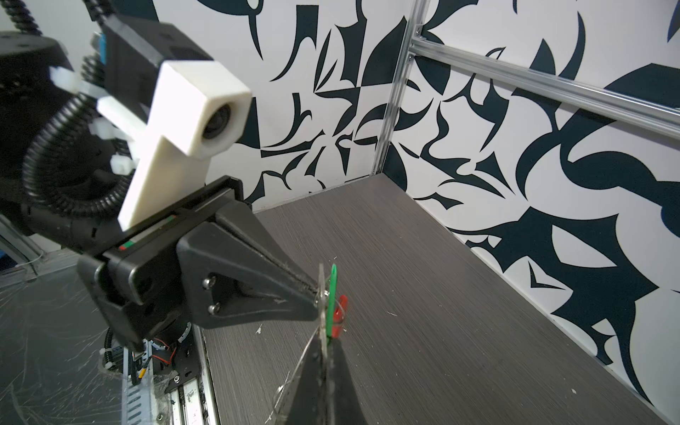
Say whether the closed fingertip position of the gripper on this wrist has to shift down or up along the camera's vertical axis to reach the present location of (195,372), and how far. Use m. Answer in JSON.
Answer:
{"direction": "down", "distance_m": 0.212}

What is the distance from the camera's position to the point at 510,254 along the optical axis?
2.082ft

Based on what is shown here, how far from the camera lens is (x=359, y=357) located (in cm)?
47.1

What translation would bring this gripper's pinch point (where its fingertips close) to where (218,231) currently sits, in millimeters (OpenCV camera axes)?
(-59, -42, 41)

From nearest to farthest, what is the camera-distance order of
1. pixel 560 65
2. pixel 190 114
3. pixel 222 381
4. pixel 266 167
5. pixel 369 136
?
pixel 190 114, pixel 222 381, pixel 560 65, pixel 266 167, pixel 369 136

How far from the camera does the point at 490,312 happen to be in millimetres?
564

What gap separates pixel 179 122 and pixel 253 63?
1.852ft

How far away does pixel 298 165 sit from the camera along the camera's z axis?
0.798m

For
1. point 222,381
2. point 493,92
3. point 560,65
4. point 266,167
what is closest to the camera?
point 222,381

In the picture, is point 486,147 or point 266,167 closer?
point 486,147

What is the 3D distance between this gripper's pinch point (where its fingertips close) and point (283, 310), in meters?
0.052

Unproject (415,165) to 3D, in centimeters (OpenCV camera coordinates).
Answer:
(31.8, -16.2, 83.5)

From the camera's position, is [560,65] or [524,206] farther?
[524,206]

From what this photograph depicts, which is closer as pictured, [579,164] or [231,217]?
[231,217]

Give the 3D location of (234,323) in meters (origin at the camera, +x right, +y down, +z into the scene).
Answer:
(-0.055, 0.062, 0.146)

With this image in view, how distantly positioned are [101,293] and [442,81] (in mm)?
817

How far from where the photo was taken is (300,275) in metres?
0.135

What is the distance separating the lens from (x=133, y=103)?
0.091 m

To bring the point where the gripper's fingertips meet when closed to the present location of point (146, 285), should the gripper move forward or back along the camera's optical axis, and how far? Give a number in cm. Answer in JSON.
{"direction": "forward", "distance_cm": 1.9}

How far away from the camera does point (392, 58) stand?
73.3cm

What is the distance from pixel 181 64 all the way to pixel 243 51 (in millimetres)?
545

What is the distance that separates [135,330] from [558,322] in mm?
824

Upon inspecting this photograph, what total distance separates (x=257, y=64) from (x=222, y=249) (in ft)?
1.855

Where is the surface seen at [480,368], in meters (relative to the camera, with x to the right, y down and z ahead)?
(0.315, 0.288, 0.477)

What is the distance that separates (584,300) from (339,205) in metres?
0.622

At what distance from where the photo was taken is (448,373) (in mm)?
464

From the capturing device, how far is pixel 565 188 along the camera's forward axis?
50.9 centimetres
